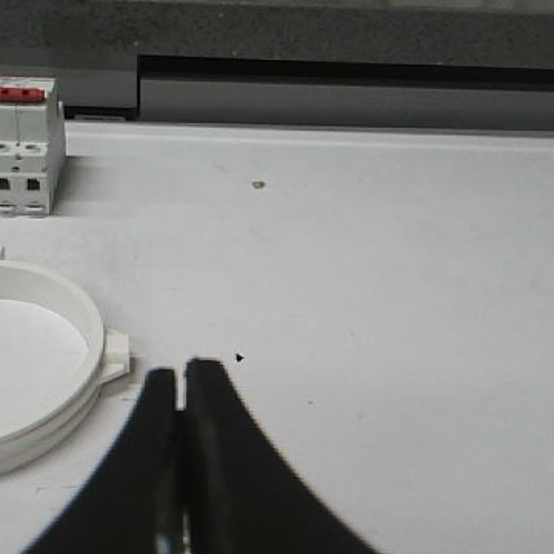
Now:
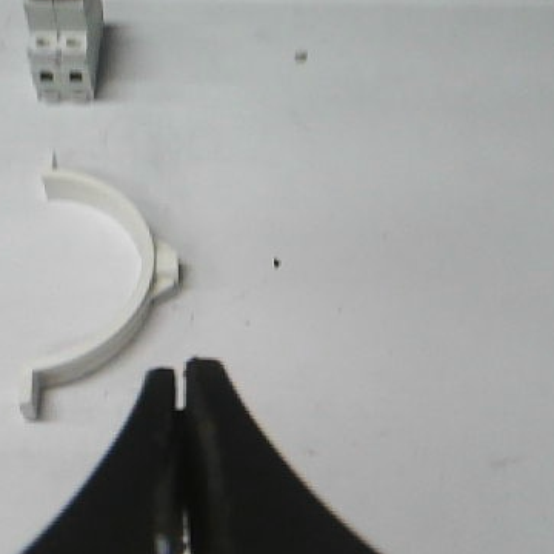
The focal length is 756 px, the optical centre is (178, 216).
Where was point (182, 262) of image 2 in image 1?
[134, 355]
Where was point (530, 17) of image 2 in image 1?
[479, 160]
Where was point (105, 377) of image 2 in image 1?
[38, 472]
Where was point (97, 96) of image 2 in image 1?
[53, 212]
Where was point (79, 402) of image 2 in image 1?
[4, 499]
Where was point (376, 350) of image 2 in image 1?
[353, 444]
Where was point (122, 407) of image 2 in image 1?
[56, 504]
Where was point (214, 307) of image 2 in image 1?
hidden
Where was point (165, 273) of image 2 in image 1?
[115, 356]
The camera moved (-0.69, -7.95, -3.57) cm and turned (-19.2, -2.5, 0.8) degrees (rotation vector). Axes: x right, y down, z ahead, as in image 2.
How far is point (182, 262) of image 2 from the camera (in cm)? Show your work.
Match in image 1: (134, 355)
Lens distortion: small
Without the rotation = (134, 355) rotated by (19.2, 2.5, -0.8) degrees = (168, 100)
Disparity in y = 100 − 262 = -162 px
Pixels from centre = 100 − 216 = -116 px
Depth = (focal length × move down − pixels from centre × move ahead) ÷ disparity = (756 × (-7.95) − (-116) × (-3.57)) ÷ (-162) = (-6010.2 − 414.12) ÷ (-162) = -6424.32 ÷ (-162) = 39.7 cm
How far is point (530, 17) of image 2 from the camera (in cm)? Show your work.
Match in image 1: (479, 160)
Lens distortion: small
Without the rotation = (479, 160) rotated by (19.2, 2.5, -0.8) degrees = (544, -121)
Disparity in y = -121 − 17 = -138 px
Pixels from centre = -121 − 216 = -337 px
Depth = (focal length × move down − pixels from centre × move ahead) ÷ disparity = (756 × (-7.95) − (-337) × (-3.57)) ÷ (-138) = (-6010.2 − 1203.09) ÷ (-138) = -7213.29 ÷ (-138) = 52.3 cm
